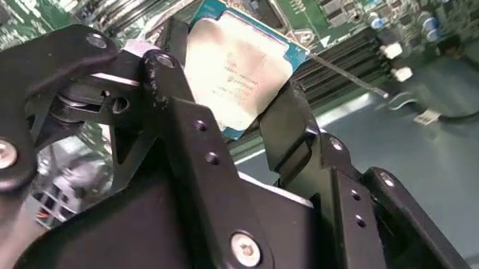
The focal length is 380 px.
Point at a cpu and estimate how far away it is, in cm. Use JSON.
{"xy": [237, 74], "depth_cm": 14.4}
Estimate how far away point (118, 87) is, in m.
0.103
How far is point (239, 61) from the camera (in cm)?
14.1
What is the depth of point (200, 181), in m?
0.070
